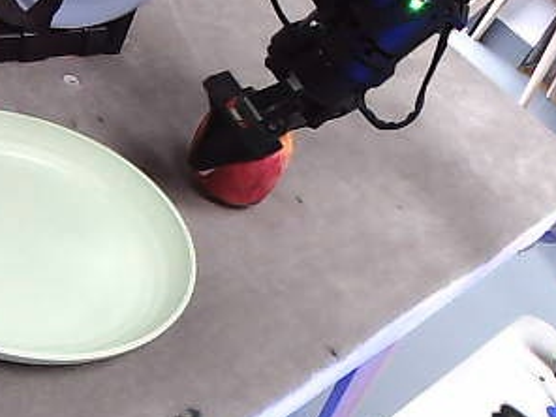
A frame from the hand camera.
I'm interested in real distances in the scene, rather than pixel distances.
pixel (549,215) → pixel (245,55) length: 366 mm
pixel (322,196) → pixel (200,370) length: 249 mm
pixel (278,175) → pixel (532,327) length: 259 mm
closer to viewer pixel (254,256) vs pixel (245,55): pixel (254,256)
closer one (pixel (549,215), pixel (532,327)): pixel (532,327)
